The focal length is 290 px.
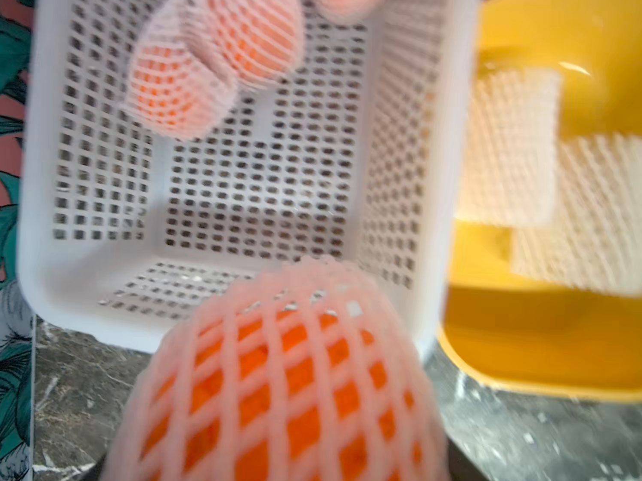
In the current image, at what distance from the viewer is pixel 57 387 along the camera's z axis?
27.2 centimetres

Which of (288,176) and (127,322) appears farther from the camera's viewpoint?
(288,176)

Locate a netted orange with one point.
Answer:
[278,386]

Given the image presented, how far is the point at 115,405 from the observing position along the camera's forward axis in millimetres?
273

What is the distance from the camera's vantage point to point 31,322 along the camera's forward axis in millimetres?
316

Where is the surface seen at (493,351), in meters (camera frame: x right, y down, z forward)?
(0.133, 0.081, 0.251)

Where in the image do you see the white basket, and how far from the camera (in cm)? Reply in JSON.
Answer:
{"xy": [29, 207], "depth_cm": 16.4}

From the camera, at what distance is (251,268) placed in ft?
0.881

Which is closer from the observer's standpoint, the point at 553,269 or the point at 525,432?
the point at 553,269

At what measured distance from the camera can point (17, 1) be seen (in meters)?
0.278

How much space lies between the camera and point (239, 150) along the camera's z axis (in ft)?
0.869

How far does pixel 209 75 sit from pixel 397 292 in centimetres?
18.7

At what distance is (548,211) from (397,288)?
4.68 inches

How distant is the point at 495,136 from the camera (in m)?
0.226

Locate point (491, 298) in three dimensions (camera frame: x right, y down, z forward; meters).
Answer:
(0.143, 0.046, 0.272)

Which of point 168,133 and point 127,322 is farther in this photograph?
point 168,133

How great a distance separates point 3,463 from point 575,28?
2.181ft

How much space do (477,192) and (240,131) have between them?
20.3cm

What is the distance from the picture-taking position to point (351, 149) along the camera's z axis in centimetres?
26.6
